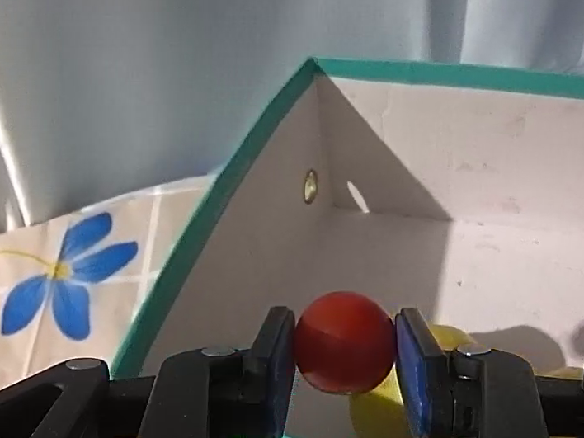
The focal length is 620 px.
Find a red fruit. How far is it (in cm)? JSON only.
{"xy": [346, 335], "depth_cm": 12.8}
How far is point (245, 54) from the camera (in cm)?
40.8
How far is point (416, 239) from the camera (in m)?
0.362
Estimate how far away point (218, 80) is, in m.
0.409
